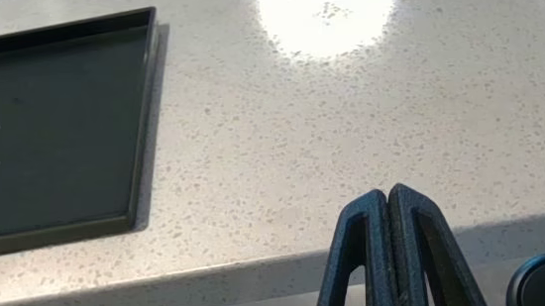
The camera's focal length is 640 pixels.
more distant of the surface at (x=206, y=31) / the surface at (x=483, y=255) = the surface at (x=206, y=31)
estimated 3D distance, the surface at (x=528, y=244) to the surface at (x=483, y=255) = 0.028m
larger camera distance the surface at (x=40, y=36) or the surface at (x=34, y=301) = the surface at (x=40, y=36)
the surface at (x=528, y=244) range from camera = 0.358m
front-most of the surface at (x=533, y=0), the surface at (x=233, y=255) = the surface at (x=233, y=255)
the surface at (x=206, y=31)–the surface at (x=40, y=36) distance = 0.141m
